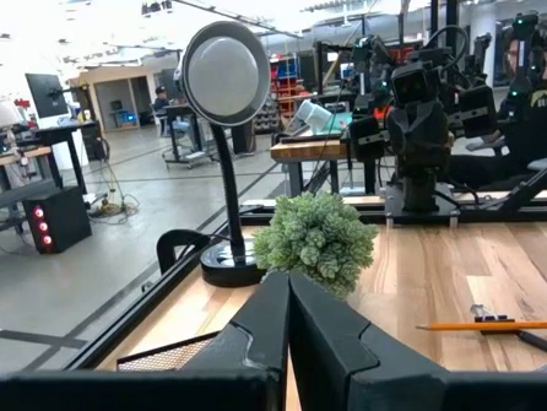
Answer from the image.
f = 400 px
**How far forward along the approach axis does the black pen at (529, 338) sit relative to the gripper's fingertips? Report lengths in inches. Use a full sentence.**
The remaining forward travel before the fingers are even with the black pen at (529, 338) is 9.1 inches.

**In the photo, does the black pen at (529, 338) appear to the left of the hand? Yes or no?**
no

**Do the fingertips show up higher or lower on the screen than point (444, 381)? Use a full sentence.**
In the photo, the fingertips appear higher than point (444, 381).

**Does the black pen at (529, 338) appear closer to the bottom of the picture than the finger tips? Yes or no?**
Yes.

